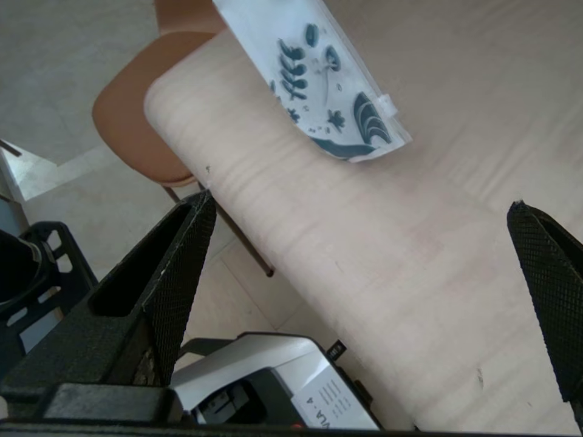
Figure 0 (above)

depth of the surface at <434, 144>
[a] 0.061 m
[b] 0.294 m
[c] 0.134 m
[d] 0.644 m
b
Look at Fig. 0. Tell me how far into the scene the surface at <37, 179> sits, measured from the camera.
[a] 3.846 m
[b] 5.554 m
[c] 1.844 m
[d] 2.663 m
c
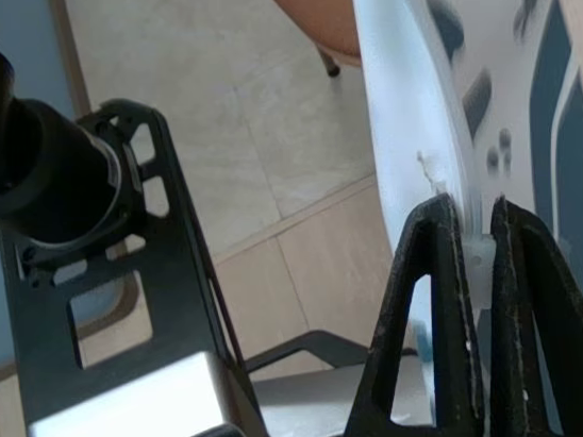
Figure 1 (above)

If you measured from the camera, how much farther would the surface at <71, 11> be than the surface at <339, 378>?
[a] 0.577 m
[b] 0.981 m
b
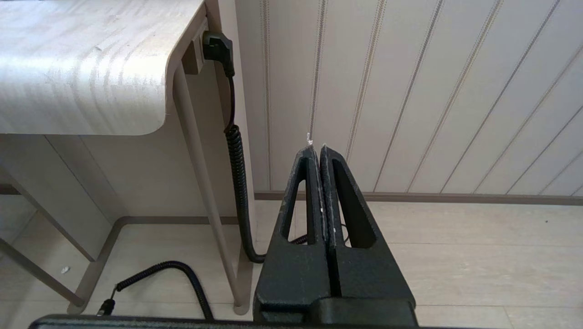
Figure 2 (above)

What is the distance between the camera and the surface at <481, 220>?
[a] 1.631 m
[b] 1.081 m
b
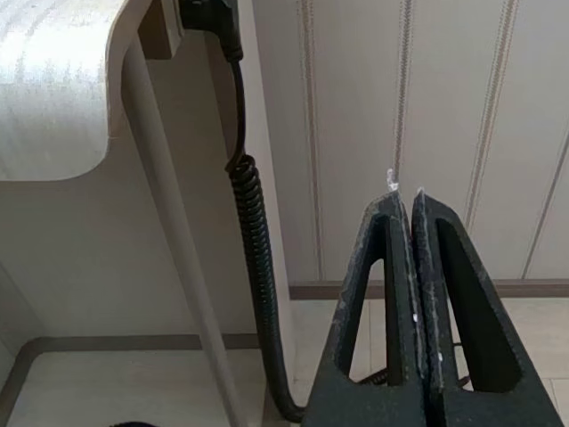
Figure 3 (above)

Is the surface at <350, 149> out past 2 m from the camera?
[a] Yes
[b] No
b
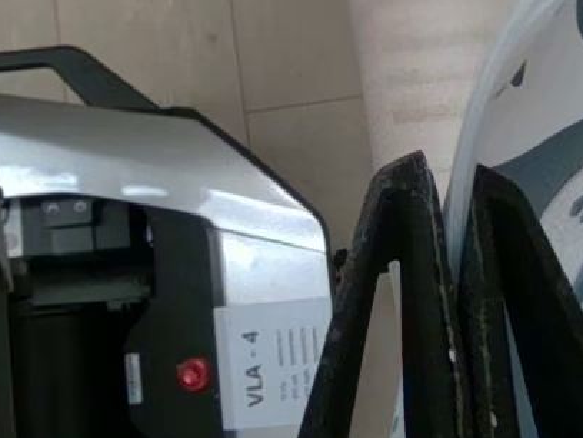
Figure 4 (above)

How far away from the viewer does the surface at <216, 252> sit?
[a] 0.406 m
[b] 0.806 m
b
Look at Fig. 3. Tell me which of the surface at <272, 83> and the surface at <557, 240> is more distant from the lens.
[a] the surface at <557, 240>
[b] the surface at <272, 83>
a
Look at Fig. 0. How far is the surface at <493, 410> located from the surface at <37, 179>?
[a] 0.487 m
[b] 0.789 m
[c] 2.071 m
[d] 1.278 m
c
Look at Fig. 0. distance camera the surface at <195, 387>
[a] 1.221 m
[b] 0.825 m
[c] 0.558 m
b
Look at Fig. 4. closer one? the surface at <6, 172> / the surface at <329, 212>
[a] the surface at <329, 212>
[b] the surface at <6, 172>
b
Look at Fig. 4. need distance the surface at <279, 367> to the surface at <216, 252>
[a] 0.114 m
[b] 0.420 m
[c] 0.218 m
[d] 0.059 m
a
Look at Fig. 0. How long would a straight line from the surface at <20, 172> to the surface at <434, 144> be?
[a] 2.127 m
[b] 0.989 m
a
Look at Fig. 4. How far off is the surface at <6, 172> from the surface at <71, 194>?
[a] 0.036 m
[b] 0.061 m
b
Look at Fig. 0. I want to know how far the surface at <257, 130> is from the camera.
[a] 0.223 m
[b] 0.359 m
b
